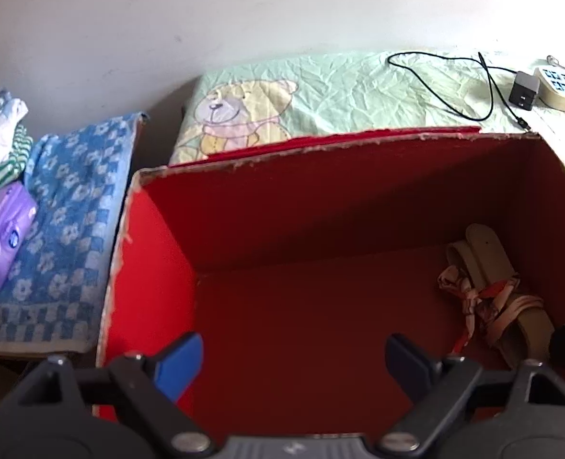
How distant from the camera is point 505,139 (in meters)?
0.208

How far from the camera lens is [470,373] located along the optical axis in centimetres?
8.0

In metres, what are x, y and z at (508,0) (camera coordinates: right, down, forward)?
(0.388, -0.410, 0.430)

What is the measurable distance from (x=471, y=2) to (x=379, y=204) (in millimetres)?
498

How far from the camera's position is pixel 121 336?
17.3 centimetres

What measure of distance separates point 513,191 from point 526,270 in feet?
0.210

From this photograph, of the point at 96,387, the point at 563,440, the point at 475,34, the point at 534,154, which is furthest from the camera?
the point at 475,34

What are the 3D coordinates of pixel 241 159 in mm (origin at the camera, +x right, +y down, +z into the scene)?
(-26, -45, 229)

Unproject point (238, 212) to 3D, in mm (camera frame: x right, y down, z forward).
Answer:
(-32, -12, 262)

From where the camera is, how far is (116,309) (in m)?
0.174

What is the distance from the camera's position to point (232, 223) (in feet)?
0.892

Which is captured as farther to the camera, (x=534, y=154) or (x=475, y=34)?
(x=475, y=34)

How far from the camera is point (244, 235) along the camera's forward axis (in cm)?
28.1

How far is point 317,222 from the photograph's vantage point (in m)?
0.273

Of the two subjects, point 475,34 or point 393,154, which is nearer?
point 393,154

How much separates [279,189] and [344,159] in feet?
0.164

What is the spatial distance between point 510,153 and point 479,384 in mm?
203

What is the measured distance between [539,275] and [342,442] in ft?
0.801

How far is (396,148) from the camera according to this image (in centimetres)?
22.2

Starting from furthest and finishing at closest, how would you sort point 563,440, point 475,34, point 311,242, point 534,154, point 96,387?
1. point 475,34
2. point 311,242
3. point 534,154
4. point 96,387
5. point 563,440

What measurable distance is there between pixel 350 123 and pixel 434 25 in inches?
11.21

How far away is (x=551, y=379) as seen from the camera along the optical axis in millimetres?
68
